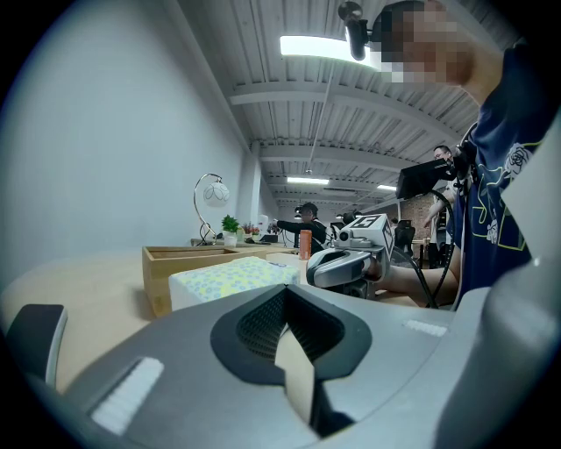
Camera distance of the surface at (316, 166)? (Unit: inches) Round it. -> 137 inches
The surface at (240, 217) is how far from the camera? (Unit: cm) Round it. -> 244 centimeters
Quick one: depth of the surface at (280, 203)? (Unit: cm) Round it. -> 461 centimeters
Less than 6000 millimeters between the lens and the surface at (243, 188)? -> yep
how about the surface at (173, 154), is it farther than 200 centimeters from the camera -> nope
